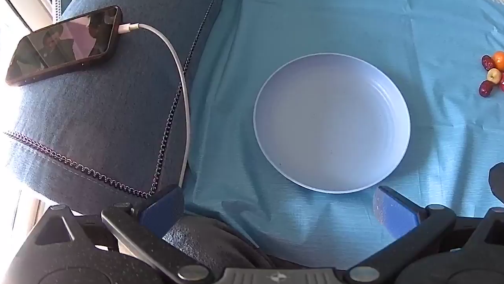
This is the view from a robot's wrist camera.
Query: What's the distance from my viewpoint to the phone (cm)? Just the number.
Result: 24.7
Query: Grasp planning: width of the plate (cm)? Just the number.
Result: 20.0
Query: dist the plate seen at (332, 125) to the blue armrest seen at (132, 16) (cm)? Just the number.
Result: 28.3
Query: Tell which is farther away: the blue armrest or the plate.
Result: plate
